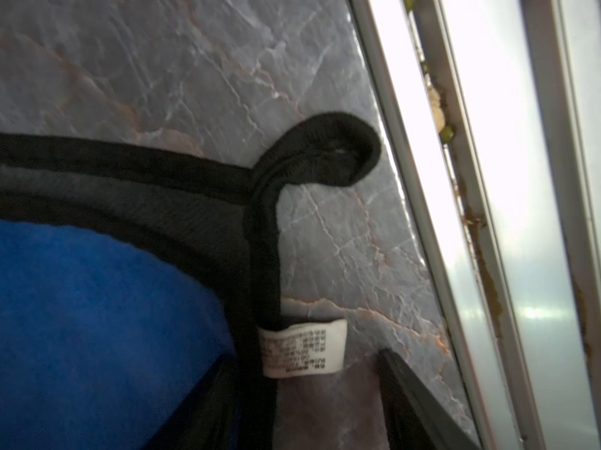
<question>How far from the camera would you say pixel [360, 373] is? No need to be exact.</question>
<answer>Approx. 10 centimetres.</answer>
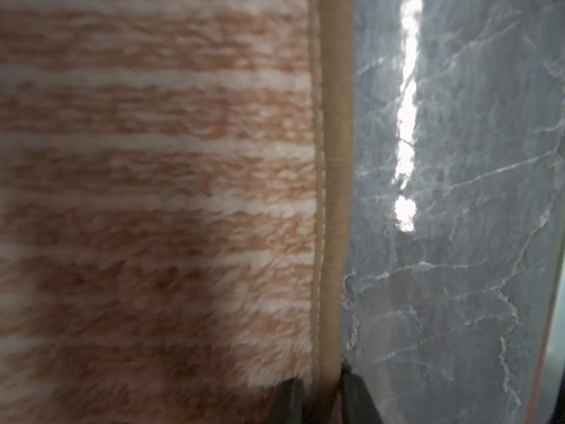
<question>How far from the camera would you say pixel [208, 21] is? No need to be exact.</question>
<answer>Approx. 7 centimetres.</answer>
